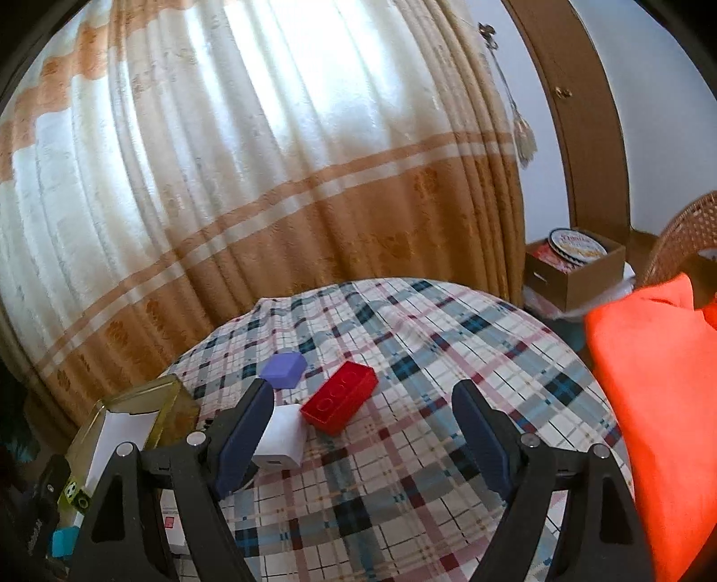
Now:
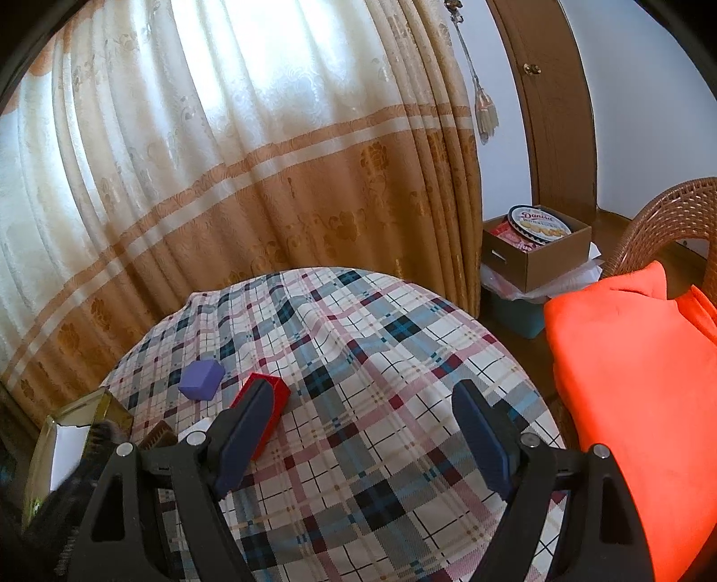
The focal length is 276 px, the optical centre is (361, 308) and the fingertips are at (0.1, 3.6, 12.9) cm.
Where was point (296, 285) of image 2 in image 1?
[371, 292]
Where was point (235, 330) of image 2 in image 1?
[313, 329]
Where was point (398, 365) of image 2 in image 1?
[476, 350]
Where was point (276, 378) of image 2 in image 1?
[364, 366]
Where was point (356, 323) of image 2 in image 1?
[435, 321]
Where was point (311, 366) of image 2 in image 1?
[397, 356]
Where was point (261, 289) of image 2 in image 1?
[335, 295]
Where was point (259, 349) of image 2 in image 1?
[342, 344]
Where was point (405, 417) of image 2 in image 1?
[486, 388]
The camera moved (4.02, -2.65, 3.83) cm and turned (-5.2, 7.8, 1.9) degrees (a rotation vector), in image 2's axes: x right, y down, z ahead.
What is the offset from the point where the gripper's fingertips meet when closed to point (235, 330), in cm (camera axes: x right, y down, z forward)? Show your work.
Match in image 1: (313, 329)
Lens distortion: too large to triangulate
Depth ≈ 29.6 cm
Right of the camera ≈ -14.7 cm
Down from the camera ≈ 2.5 cm
Offset = (right, down, depth) − fingertips = (-14.7, 2.5, 29.6) − (0.1, 3.6, 12.9) = (-14.8, -1.1, 16.7) cm
Between the fingers? no
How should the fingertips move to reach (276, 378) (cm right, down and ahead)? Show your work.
Match in image 1: (364, 366)
Lens distortion: too large to triangulate
Depth ≈ 19.7 cm
Right of the camera ≈ -6.4 cm
Down from the camera ≈ 5.2 cm
Offset = (right, down, depth) − fingertips = (-6.4, 5.2, 19.7) − (0.1, 3.6, 12.9) = (-6.5, 1.6, 6.8) cm
Between the fingers? no
